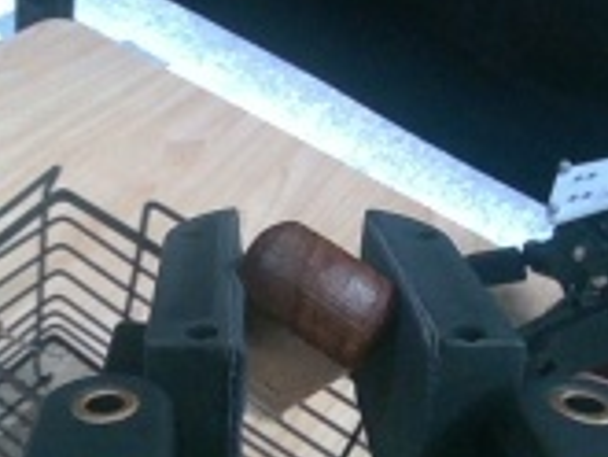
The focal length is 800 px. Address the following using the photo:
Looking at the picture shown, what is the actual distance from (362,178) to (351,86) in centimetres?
92.5

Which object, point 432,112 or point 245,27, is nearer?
point 432,112

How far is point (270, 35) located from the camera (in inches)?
60.46

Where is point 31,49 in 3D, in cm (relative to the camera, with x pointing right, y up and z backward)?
(-21.7, 14.2, -62.1)

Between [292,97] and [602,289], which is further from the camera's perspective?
[292,97]

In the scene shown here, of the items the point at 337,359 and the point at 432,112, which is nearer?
the point at 337,359

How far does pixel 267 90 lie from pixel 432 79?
0.391m

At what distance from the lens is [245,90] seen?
1.668m

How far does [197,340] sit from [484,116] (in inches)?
54.26

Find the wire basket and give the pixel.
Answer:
(71, 311)

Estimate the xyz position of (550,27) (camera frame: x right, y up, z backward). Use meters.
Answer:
(0.371, 0.305, -1.268)

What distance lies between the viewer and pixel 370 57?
1454 millimetres

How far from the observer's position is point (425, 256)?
9.8cm

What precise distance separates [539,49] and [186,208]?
3.022 feet

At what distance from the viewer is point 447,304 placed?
0.086m

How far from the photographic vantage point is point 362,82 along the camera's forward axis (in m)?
1.487

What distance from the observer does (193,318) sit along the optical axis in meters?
0.080

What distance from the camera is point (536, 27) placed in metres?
1.279
